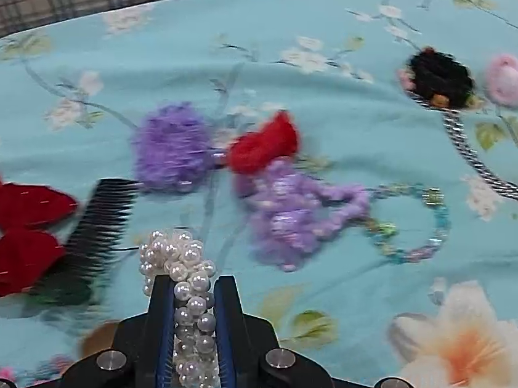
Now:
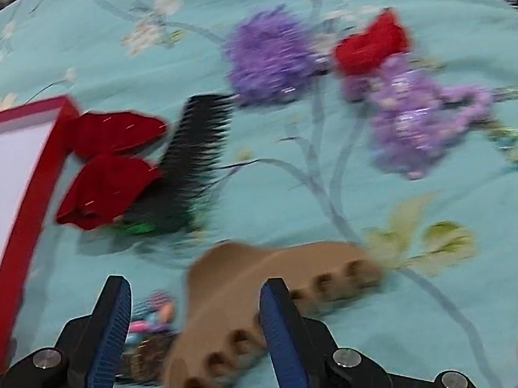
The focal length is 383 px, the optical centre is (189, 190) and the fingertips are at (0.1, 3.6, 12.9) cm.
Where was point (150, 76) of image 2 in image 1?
[67, 154]
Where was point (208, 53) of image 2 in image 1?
[120, 138]
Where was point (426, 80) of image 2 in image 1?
[307, 183]
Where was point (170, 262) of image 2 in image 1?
[72, 330]
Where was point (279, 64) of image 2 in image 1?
[177, 160]
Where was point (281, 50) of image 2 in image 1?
[181, 146]
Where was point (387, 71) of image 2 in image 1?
[271, 174]
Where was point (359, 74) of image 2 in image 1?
[247, 174]
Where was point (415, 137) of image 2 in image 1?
[289, 236]
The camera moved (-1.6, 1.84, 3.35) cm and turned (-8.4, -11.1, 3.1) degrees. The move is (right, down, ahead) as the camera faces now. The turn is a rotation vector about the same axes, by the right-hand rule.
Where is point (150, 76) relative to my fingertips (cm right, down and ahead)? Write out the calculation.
Same point in image 1: (67, 154)
Lens distortion: too large to triangulate
Depth ≈ 33.3 cm
Right of the camera ≈ -3.5 cm
Down from the camera ≈ -10.3 cm
Offset = (right, down, depth) - fingertips = (-3.5, -10.3, 33.3) - (0.1, 3.6, 12.9) = (-3.6, -13.9, 20.4) cm
Between the fingers? no
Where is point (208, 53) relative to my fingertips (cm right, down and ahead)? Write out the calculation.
Same point in image 1: (120, 138)
Lens distortion: too large to triangulate
Depth ≈ 31.4 cm
Right of the camera ≈ 1.6 cm
Down from the camera ≈ -11.8 cm
Offset = (right, down, depth) - fingertips = (1.6, -11.8, 31.4) - (0.1, 3.6, 12.9) = (1.5, -15.4, 18.5) cm
Between the fingers? no
